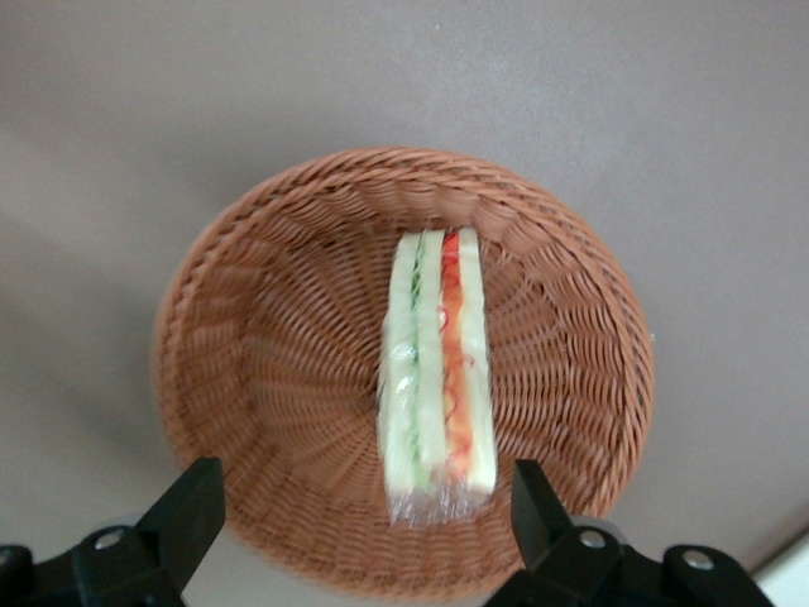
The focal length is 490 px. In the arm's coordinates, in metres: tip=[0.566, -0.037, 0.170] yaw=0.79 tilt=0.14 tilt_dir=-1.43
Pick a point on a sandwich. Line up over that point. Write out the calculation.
Sandwich: pixel (435, 372)
Where the gripper would land: (396, 371)
Error right in the picture ≈ 0.019 m
Error up in the picture ≈ 0.001 m
Picture right, in the arm's axes = (cos(yaw), sin(yaw)) = (cos(0.79), sin(0.79)) = (0.704, 0.710)
Picture up, in the arm's axes = (-sin(yaw), cos(yaw)) = (-0.710, 0.704)
Move = error right × picture right + error up × picture up = 0.019 × (0.704, 0.710) + 0.001 × (-0.710, 0.704) = (0.013, 0.014) m
Goal = tip + move = (0.566, -0.037) + (0.013, 0.014) = (0.579, -0.023) m
Distance to move = √(0.013² + 0.014²) = 0.019 m
Lined up already (within 0.02 m)? 0.019 < 0.02, so yes
